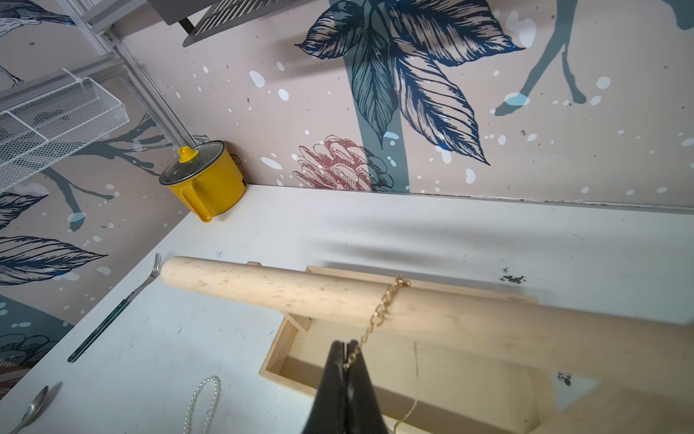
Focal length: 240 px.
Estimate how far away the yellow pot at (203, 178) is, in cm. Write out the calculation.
Physical size ≈ 15.4 cm
Opposite edges: (183, 203), (228, 152)
Size in pixels = √((228 − 183)² + (203 − 152)²) = 68 px
Depth = focal length × physical size ÷ size in pixels = 240 × 15.4 ÷ 68 = 54.4 cm
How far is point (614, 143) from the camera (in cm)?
33.0
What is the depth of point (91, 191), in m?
0.566
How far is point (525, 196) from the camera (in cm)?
42.5
